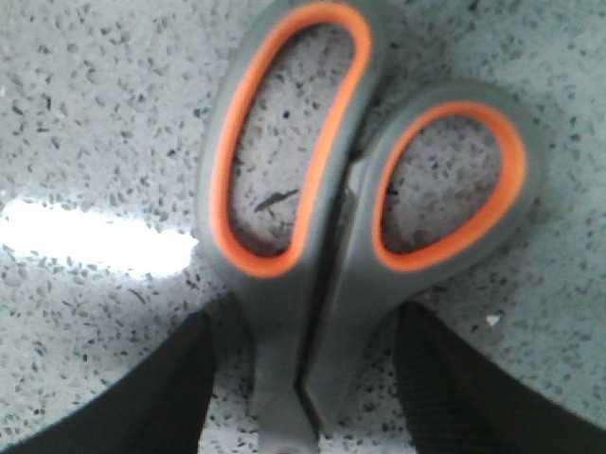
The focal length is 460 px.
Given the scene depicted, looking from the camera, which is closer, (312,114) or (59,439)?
(59,439)

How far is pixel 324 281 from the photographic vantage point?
11.5 centimetres

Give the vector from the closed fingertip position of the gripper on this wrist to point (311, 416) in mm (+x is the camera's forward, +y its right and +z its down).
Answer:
(5, 1, 20)

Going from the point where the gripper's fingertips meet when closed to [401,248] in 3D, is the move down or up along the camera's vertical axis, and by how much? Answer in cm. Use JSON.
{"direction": "up", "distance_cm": 2.4}

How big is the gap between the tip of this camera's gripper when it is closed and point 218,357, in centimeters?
2.7

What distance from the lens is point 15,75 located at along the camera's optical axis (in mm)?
116

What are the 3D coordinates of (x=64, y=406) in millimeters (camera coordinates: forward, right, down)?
(127, -66, 52)

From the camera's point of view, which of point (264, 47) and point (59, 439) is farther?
point (264, 47)

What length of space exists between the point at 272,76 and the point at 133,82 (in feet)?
0.113

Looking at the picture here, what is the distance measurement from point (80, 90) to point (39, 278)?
5.0 cm

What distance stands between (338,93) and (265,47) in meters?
0.019

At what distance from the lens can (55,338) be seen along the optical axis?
4.92 inches

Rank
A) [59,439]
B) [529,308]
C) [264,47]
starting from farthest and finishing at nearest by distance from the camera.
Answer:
[529,308], [264,47], [59,439]

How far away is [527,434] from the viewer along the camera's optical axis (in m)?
0.063

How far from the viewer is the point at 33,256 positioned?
0.122 meters

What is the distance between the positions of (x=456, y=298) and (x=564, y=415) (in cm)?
5.7

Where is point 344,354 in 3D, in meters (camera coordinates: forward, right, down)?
(0.116, 0.009, 0.034)

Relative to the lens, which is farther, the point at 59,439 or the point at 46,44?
the point at 46,44

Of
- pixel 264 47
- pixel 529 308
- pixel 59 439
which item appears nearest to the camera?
pixel 59 439

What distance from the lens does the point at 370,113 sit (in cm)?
11.5

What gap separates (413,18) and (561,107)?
0.044 meters

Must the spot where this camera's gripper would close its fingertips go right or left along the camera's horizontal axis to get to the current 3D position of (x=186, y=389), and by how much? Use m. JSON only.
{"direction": "left", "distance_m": 0.024}

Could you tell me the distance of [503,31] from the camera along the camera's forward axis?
116 millimetres

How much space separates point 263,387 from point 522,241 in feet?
0.253

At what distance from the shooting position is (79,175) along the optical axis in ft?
0.391

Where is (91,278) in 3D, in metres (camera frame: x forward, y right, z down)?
(0.123, -0.057, 0.016)

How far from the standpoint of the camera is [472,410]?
7.1 cm
